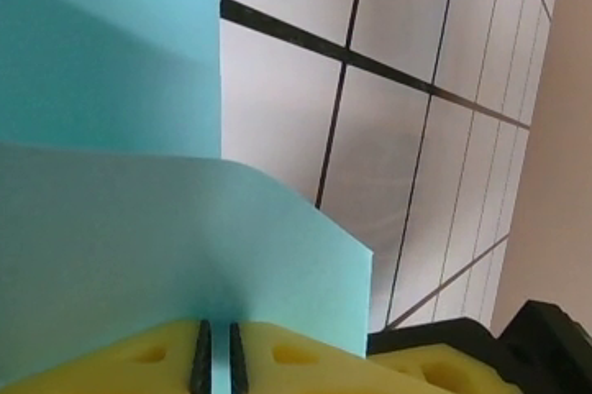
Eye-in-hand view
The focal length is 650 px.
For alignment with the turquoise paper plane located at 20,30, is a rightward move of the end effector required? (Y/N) N.
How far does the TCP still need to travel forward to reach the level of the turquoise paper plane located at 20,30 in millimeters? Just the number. 12
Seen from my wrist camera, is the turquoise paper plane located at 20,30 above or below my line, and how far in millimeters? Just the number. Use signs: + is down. -44
